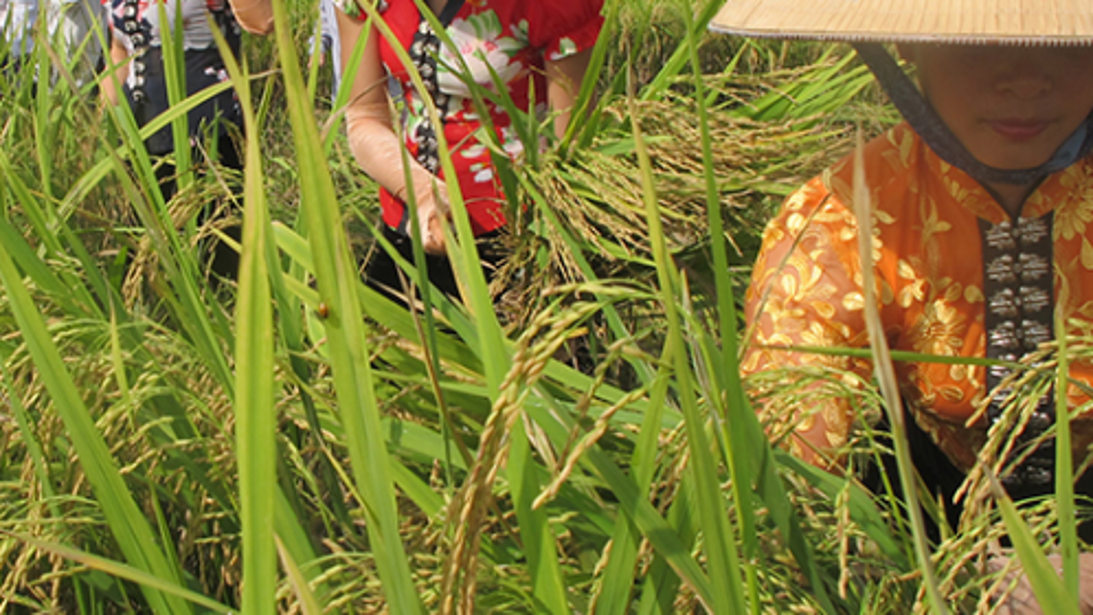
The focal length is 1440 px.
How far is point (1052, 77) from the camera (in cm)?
144.5
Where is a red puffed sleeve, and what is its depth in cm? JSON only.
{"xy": [565, 5], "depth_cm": 222.1}
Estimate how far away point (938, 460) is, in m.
1.620
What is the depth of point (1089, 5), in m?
1.345
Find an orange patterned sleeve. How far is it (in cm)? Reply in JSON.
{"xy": [806, 319], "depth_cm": 153.7}
